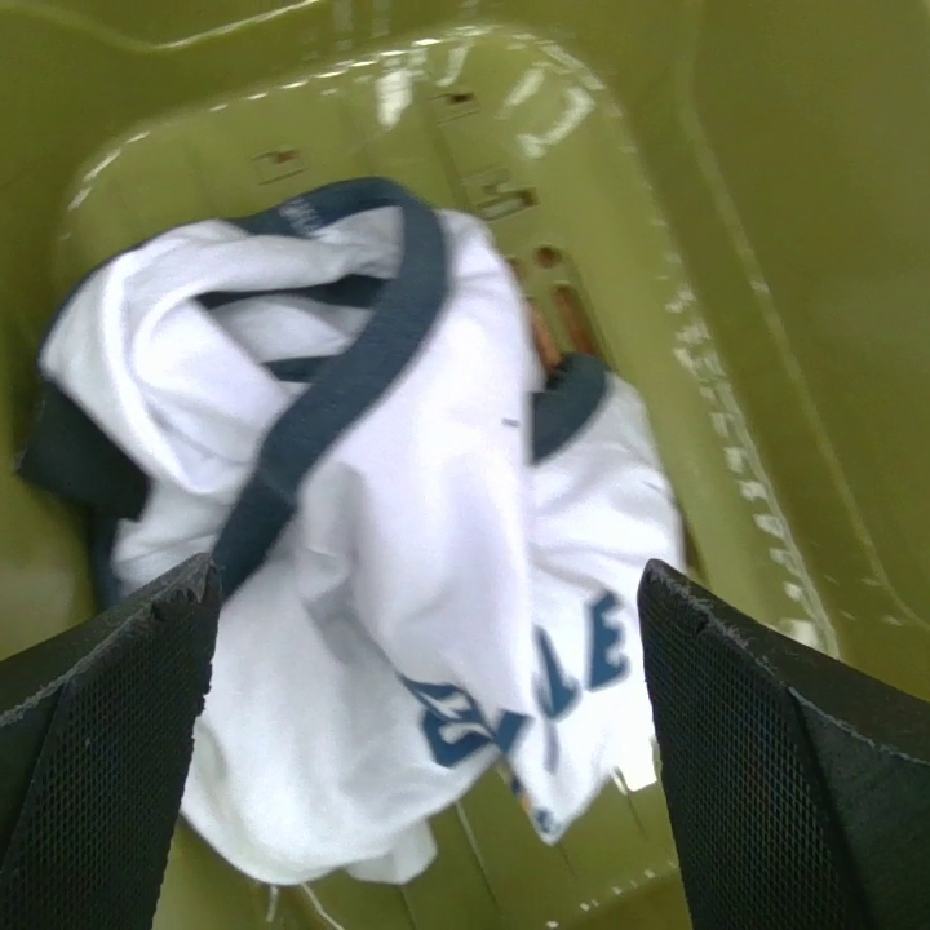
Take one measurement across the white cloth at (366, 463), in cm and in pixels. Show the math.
Real size ≈ 18.4 cm
Edge pixels: (284, 204), (469, 785)
Size in pixels = √((469 - 284)² + (785 - 204)²) = 610 px
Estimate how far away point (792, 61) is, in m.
0.262
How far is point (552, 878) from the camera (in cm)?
32.7
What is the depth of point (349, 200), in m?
0.264
